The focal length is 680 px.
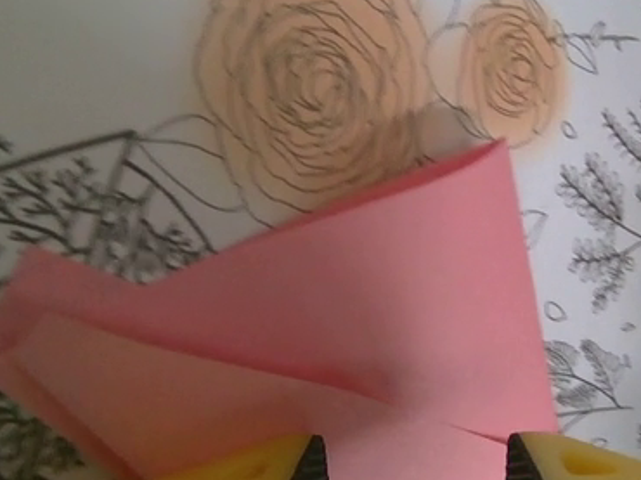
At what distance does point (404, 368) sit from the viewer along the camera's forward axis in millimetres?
106

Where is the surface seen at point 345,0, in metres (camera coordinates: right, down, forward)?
(0.004, -0.035, 0.099)

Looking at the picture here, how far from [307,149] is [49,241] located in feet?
0.118

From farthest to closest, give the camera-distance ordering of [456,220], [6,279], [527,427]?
[527,427]
[456,220]
[6,279]

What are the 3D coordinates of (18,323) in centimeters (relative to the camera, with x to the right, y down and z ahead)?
(-3.3, 0.9, 7.9)

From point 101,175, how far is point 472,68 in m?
0.065

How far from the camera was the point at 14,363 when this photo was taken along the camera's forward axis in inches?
3.10

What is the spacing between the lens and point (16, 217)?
0.255 ft

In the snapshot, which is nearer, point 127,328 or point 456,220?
point 127,328

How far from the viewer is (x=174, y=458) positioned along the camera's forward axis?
0.292 ft

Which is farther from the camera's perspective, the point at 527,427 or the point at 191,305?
the point at 527,427

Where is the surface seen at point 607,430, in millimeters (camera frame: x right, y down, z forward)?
(65, 44, 148)

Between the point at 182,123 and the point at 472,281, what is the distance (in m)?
0.053

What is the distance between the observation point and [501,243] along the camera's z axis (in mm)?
115

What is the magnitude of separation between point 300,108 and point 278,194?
1.3 cm

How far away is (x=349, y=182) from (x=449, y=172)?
0.018 metres

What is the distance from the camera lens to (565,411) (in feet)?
0.453

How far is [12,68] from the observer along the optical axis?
2.99 inches

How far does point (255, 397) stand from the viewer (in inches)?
3.69

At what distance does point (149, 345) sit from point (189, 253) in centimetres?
1.2

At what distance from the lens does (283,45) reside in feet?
0.308

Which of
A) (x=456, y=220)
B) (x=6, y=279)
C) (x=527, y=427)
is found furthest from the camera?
(x=527, y=427)

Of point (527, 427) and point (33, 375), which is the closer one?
point (33, 375)
